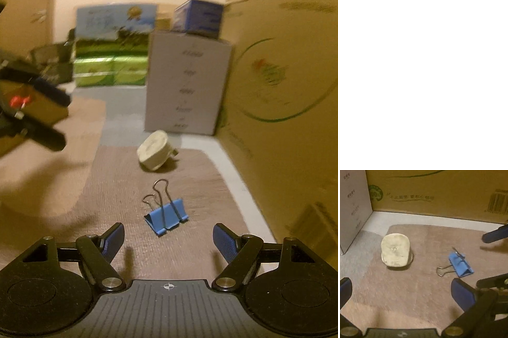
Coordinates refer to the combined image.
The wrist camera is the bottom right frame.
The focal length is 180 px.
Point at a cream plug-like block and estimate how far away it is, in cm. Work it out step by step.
Location: (395, 250)
Opposite edges: (395, 233), (395, 267)
Size in pixels = 267 - 233 = 34 px
Actual size ~ 5.0 cm
Distance = focal length * actual size / size in pixels = 180 * 5.0 / 34 = 26.5 cm
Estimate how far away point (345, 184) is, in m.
0.27
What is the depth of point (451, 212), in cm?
34.5
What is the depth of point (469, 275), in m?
0.25
